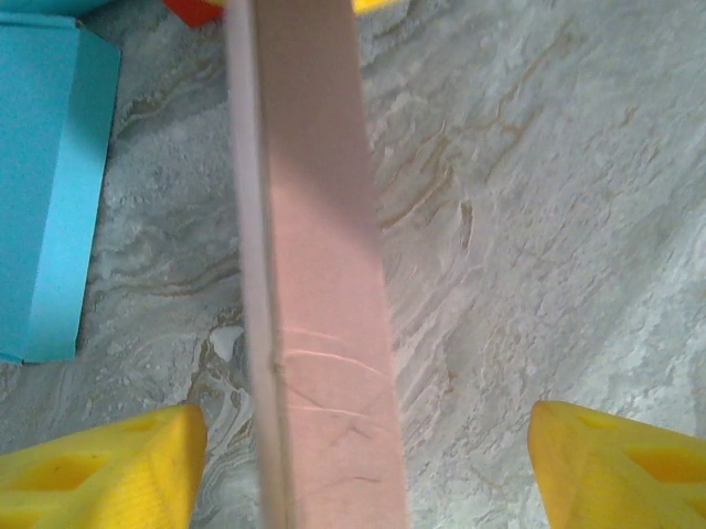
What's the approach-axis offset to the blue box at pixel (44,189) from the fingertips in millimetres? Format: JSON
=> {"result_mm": 167}
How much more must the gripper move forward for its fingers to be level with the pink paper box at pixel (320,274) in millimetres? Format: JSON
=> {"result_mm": 15}
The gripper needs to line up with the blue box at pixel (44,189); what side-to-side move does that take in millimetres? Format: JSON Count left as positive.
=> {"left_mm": 181}
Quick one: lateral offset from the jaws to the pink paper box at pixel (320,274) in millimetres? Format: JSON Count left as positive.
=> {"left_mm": 10}
